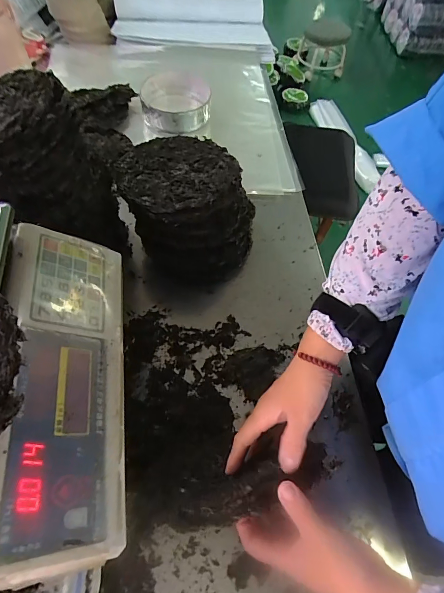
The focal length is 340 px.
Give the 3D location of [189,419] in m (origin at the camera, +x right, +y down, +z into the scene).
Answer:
(-0.050, 0.190, 0.525)

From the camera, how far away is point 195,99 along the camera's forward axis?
1.010 m

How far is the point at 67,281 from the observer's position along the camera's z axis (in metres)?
0.377

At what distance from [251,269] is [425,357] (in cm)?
46.4

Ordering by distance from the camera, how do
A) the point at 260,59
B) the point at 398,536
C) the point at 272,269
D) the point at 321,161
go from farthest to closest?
the point at 321,161
the point at 260,59
the point at 272,269
the point at 398,536

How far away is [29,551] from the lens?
0.823 feet

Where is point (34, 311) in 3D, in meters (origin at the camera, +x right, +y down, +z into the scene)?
(-0.185, 0.015, 0.335)

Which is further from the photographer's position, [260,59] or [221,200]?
[260,59]

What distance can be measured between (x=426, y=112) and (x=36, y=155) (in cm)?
40.9

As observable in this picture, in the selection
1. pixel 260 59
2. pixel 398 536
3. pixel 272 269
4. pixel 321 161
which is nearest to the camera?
pixel 398 536

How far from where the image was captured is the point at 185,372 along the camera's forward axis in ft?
1.869

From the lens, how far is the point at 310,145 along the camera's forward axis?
1357 millimetres

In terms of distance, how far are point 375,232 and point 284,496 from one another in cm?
25.3

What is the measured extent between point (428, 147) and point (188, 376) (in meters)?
0.447

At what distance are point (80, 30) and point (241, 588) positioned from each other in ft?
4.988

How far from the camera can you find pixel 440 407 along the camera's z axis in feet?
0.762

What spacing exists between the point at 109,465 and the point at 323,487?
1.109 ft

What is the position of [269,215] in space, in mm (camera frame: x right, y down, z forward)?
(106, -183, 770)

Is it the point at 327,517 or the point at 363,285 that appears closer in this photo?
the point at 363,285

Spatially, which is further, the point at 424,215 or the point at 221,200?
the point at 221,200

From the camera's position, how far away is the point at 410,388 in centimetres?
26.4

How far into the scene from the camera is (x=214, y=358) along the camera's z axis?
58.4cm

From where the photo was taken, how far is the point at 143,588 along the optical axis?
0.425m
